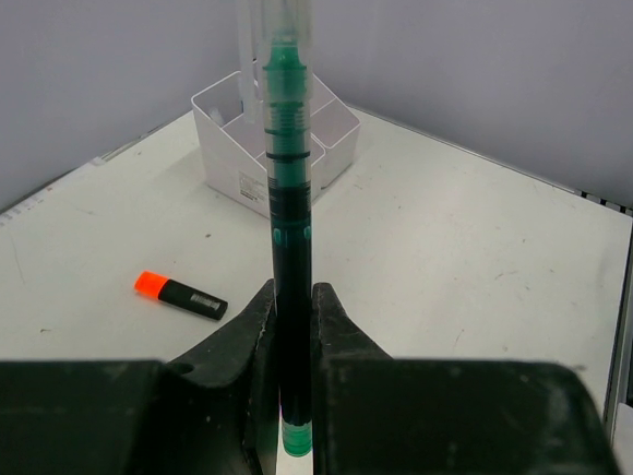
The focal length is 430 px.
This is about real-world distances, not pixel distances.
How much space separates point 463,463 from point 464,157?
73.0 cm

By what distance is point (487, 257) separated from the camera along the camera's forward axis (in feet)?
1.845

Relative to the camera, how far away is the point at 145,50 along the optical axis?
2.144 feet

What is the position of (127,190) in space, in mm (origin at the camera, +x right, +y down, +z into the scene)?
(-263, -65, 594)

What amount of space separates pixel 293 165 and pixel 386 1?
716 mm

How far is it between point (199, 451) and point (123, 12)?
0.692 metres

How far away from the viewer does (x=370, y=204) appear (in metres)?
0.613

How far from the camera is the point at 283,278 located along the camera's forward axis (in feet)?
0.352

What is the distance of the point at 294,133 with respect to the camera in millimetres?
90

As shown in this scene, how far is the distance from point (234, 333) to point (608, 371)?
1.690 ft

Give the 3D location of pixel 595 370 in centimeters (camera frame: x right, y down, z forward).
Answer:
(30.5, 14.6, 46.3)

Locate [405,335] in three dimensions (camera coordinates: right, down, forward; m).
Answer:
(0.099, 0.109, 0.474)

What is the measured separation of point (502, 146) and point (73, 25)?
0.672m

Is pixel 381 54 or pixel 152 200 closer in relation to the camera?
pixel 152 200

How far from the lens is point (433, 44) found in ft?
2.285

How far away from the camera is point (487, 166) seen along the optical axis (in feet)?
2.276

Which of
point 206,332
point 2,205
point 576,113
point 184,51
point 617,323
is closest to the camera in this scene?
point 206,332

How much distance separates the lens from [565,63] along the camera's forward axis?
617mm

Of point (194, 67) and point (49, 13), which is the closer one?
point (49, 13)

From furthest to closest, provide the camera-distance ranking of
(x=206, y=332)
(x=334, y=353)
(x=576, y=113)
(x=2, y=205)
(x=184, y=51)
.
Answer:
(x=184, y=51), (x=576, y=113), (x=2, y=205), (x=206, y=332), (x=334, y=353)

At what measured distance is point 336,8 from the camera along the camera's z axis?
74.6 cm

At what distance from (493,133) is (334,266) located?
408 millimetres

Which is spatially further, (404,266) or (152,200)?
(152,200)
